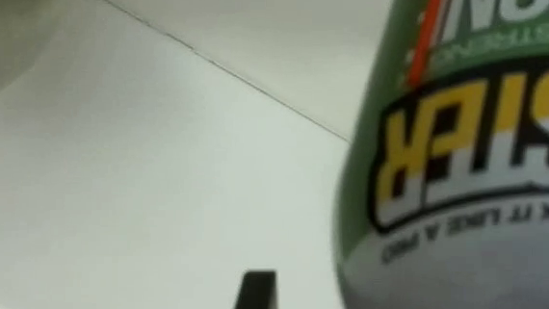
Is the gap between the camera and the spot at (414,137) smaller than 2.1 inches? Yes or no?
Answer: No.
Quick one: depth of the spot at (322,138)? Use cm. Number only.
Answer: 39.8
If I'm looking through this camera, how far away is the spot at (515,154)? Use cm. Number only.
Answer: 11.0
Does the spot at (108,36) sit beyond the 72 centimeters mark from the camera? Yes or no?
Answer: No.
